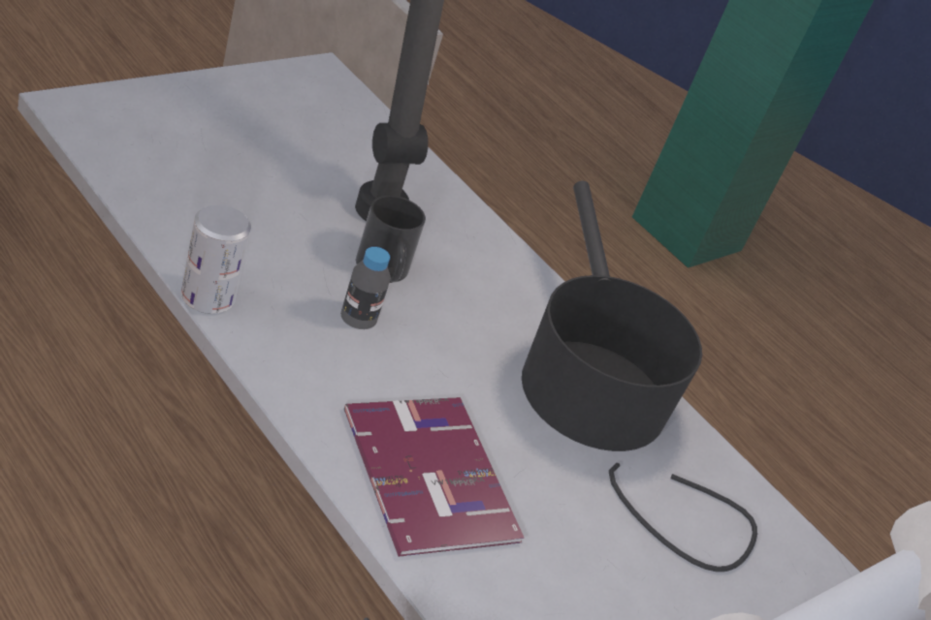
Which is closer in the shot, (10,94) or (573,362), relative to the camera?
(573,362)

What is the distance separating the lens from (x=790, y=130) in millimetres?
3041

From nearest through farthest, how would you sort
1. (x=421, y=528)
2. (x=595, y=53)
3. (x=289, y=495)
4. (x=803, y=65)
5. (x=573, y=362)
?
(x=421, y=528), (x=573, y=362), (x=289, y=495), (x=803, y=65), (x=595, y=53)

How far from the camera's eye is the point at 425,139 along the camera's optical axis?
172.4cm

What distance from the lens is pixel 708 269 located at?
10.557 ft

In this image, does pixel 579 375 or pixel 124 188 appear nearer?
pixel 579 375

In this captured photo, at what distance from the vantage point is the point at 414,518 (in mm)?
1391

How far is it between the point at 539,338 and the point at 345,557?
2.678ft

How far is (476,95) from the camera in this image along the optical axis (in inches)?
139.86

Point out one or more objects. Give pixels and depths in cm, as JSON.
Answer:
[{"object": "bottle", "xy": [367, 290], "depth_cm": 157.3}]

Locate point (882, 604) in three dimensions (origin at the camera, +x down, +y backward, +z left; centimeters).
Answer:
(25.0, -109.1, -35.3)

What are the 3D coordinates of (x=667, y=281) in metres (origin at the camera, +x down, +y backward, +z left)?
(-0.069, -3.129, -0.490)

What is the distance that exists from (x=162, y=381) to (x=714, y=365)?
1.242 m

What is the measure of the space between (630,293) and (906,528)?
0.593m

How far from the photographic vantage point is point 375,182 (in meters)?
1.765

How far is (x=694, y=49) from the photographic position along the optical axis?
3858mm

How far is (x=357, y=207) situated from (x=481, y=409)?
384 millimetres

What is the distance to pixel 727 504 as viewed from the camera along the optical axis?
155.8 centimetres
